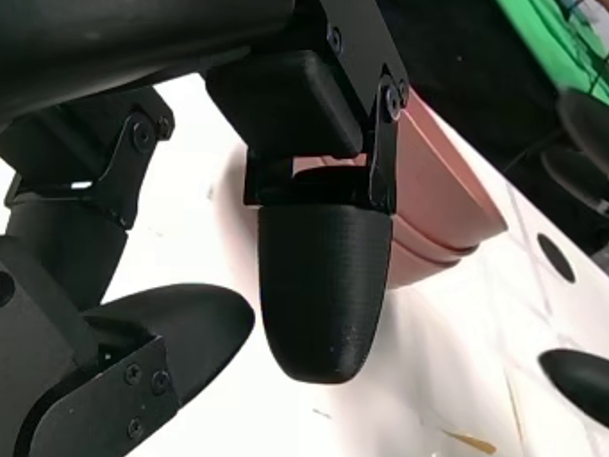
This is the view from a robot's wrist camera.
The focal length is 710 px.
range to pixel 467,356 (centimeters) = 42.0
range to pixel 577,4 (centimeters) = 146.2
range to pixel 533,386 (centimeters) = 46.5
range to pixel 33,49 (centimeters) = 6.5
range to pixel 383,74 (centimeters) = 13.6
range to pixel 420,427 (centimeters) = 33.7
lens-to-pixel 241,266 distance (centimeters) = 31.0
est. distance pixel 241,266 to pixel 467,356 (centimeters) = 17.5
